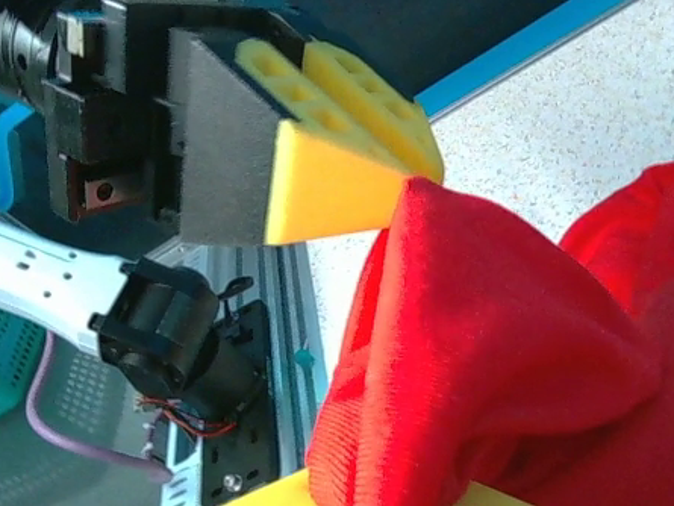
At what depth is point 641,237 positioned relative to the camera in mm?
379

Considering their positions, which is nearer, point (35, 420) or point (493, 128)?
point (35, 420)

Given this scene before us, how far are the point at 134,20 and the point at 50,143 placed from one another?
1.71 inches

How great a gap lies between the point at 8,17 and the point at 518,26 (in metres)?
0.598

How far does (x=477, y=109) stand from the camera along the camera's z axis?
608 millimetres

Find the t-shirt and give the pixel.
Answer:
[532,334]

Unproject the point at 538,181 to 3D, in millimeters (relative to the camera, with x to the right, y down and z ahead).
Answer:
(171, -61, 497)

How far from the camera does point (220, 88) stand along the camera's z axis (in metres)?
0.148

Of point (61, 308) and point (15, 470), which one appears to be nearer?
point (61, 308)

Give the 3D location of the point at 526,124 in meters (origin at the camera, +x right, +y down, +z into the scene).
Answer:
(0.179, -0.121, 0.553)

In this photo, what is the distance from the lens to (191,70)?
152mm

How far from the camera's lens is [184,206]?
0.551 feet

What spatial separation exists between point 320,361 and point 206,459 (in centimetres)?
12.2

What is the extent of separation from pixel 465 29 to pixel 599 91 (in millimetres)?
205

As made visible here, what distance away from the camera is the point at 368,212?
152 mm

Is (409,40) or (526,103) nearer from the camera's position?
(526,103)

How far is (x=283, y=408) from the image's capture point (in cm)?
49.0

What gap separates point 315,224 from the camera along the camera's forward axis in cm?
15.2
